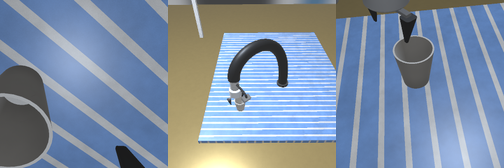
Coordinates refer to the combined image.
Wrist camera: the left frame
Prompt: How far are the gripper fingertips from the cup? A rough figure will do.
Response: 11 centimetres

